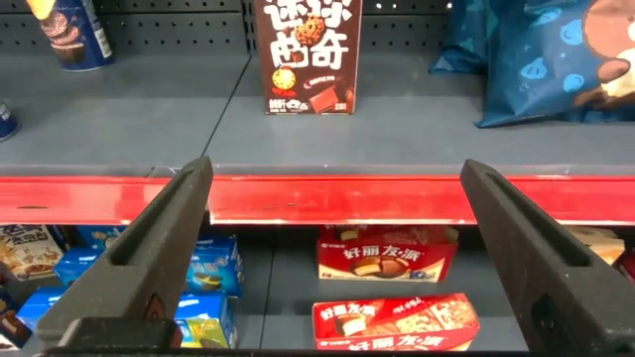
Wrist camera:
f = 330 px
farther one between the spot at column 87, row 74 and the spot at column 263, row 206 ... the spot at column 87, row 74
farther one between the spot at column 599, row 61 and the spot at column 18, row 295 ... the spot at column 18, row 295
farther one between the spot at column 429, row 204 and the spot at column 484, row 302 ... the spot at column 484, row 302
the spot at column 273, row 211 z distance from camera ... 26.6 centimetres
